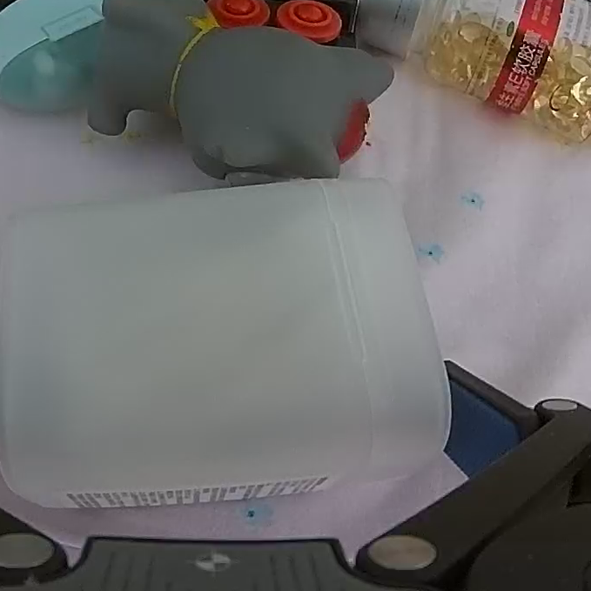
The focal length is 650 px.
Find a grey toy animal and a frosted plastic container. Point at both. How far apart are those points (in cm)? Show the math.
Grey toy animal: pixel (265, 104), depth ≈ 15.0 cm
Frosted plastic container: pixel (212, 345), depth ≈ 11.0 cm
Difference across the image ≈ 4.9 cm
Depth difference = 15.0 - 11.0 = 4.0 cm
Straight-line distance = sqrt(difference across the image^2 + depth difference^2) = sqrt(4.9^2 + 4.0^2) = 6.3 cm
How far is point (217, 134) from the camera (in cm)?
15.0
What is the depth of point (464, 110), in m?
0.201
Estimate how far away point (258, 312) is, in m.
0.112
